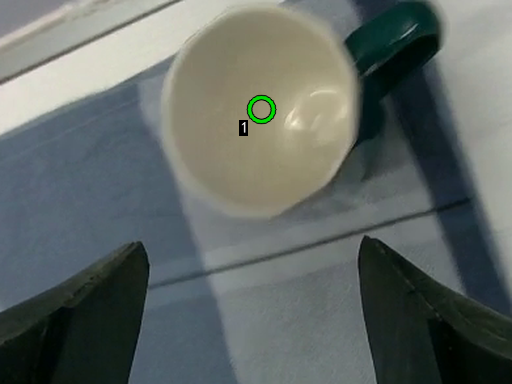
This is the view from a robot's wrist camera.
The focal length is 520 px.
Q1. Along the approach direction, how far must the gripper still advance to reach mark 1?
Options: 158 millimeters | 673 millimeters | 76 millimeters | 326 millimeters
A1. 76 millimeters

